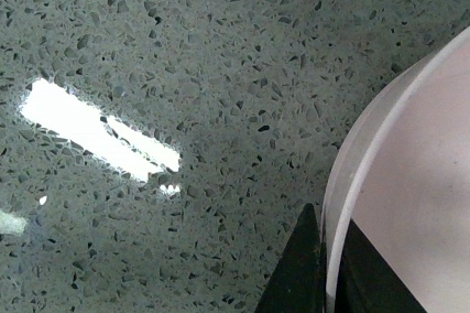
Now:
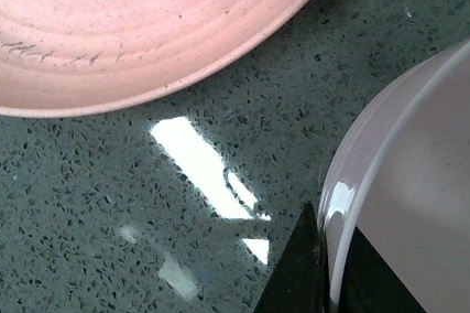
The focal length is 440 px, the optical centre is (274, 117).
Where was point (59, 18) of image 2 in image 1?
out of view
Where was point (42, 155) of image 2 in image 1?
out of view
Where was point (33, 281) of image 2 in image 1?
out of view
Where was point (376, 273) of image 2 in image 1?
on the gripper
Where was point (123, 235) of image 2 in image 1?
out of view
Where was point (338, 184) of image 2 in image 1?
moved
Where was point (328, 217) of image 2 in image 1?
on the gripper
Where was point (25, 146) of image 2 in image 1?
out of view
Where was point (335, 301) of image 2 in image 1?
on the gripper
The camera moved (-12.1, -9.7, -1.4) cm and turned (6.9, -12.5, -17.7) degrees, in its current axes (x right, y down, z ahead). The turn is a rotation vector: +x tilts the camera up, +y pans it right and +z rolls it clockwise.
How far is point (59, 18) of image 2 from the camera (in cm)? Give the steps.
Match in image 1: out of view, so can't triangulate
Depth ≈ 16.2 cm
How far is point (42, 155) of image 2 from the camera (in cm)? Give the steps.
Match in image 1: out of view, so can't triangulate
Depth ≈ 16.5 cm
